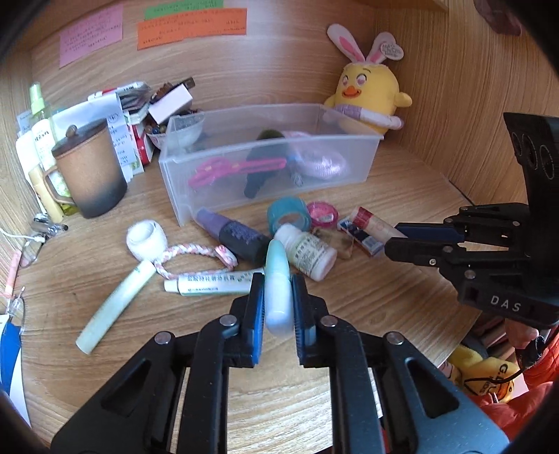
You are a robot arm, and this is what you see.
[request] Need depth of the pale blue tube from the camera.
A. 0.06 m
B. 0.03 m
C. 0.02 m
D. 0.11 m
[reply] D.
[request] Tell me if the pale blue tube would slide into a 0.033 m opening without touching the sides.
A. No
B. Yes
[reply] B.
